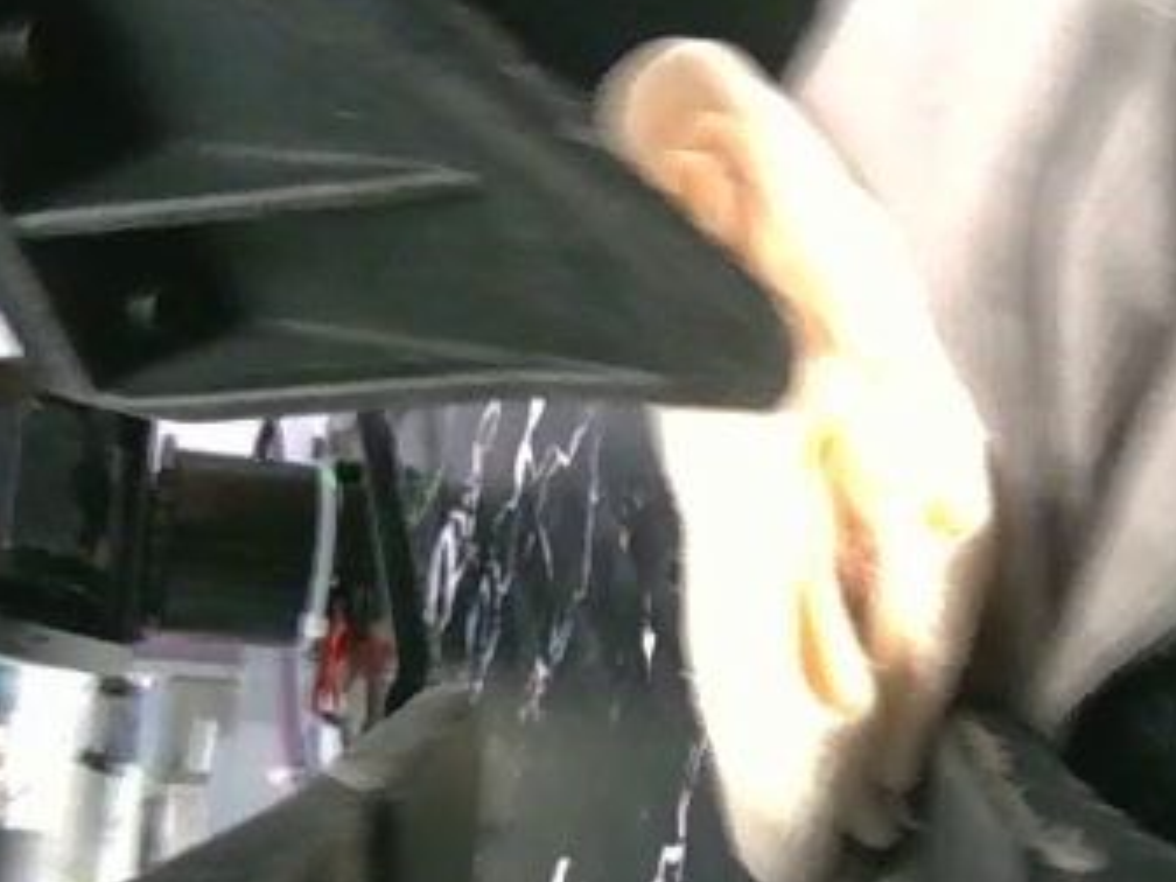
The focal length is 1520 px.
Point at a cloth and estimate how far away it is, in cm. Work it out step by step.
Pixel: (834, 491)
Edges: (758, 70), (886, 865)
Size in the image = √((886 - 758)² + (865 - 70)²) = 805 px
Actual size ≈ 8.1 cm
Depth = focal length × actual size / size in the image = 1520 × 8.1 / 805 = 15.3 cm
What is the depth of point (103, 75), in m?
0.15
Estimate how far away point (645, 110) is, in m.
0.16
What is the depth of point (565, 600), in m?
0.30
